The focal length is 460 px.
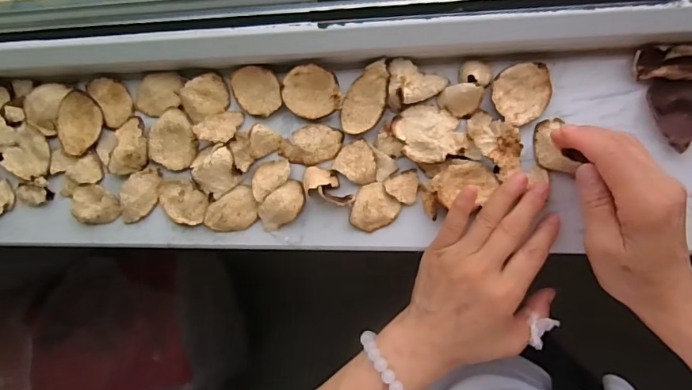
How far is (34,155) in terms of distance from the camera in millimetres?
436

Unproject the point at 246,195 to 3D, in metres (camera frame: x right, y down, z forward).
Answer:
(-0.086, 0.000, 0.397)

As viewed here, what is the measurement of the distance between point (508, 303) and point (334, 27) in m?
0.24

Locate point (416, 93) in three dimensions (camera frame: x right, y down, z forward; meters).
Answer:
(0.056, -0.081, 0.367)

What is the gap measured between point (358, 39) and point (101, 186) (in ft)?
0.85

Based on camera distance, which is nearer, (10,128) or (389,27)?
(389,27)

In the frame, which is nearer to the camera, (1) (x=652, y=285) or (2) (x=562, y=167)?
(1) (x=652, y=285)

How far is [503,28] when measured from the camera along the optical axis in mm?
346

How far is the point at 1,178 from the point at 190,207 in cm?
19.7

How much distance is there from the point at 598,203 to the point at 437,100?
0.14m

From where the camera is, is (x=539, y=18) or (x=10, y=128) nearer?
(x=539, y=18)

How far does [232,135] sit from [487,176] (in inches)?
8.50

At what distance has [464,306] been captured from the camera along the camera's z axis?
1.085 ft

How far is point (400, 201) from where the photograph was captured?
14.79 inches

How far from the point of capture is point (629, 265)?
0.952 ft

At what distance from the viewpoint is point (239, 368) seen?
1.03 metres

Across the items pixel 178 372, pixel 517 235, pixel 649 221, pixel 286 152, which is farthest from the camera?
pixel 178 372

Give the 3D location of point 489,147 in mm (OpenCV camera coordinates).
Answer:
(108, -36, 349)

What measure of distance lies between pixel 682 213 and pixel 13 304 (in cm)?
107.7

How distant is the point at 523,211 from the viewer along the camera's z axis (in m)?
0.33

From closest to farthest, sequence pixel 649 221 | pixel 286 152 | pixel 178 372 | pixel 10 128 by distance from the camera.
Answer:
pixel 649 221, pixel 286 152, pixel 10 128, pixel 178 372

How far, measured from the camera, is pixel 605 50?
35.7 centimetres

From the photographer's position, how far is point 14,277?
2.955ft
